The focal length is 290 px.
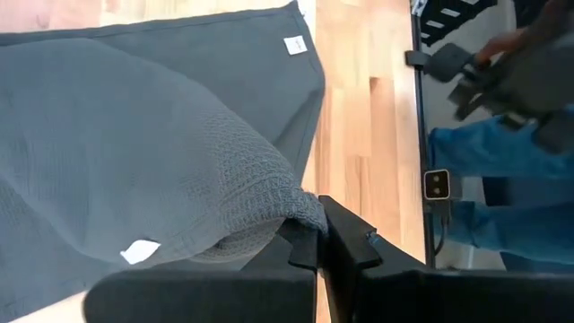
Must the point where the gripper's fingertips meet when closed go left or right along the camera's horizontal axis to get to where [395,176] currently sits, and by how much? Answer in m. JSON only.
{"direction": "right", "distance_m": 0.152}

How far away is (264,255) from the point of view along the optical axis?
64 mm

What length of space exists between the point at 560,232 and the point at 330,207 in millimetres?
795

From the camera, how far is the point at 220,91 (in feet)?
1.236

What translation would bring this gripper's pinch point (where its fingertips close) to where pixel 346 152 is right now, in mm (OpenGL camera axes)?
(73, 37, -315)

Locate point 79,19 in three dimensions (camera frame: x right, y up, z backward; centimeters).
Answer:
(-24.5, 16.9, -33.5)

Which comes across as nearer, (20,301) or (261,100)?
(20,301)

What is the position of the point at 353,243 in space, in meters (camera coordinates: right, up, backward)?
(0.015, -0.019, -0.070)

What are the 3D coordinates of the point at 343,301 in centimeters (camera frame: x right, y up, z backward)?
(1.4, -3.5, -7.4)

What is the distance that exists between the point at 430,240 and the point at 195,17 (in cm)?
46.9

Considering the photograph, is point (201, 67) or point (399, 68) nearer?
point (201, 67)

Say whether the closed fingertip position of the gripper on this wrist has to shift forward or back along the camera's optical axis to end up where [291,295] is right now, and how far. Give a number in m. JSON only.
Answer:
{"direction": "back", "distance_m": 0.074}

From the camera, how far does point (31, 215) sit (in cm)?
28.5

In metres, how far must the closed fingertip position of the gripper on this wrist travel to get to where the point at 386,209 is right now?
0.351

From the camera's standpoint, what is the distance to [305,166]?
39.7cm

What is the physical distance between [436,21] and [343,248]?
78.8 cm

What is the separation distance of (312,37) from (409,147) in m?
0.230

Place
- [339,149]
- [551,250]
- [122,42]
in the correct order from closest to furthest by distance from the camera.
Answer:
[122,42] → [339,149] → [551,250]

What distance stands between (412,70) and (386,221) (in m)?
0.262

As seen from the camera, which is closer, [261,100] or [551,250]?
[261,100]

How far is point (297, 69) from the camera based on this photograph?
0.421 meters

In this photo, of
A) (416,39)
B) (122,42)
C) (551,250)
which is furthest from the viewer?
(551,250)

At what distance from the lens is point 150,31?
0.359 m

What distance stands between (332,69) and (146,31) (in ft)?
0.844

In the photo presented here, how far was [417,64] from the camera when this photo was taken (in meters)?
0.493

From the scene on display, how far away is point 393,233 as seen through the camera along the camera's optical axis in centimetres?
42.7

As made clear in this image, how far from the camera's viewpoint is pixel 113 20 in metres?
0.347
